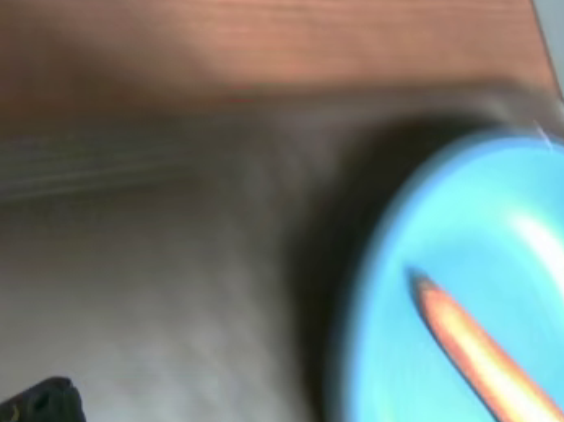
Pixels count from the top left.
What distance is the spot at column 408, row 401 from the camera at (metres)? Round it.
0.23 m
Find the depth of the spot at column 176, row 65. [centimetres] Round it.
21 cm
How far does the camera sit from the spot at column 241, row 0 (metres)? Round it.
0.23 m
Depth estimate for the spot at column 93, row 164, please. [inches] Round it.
8 in
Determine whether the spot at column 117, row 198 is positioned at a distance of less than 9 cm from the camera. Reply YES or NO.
NO
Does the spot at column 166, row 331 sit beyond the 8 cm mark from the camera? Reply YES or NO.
YES
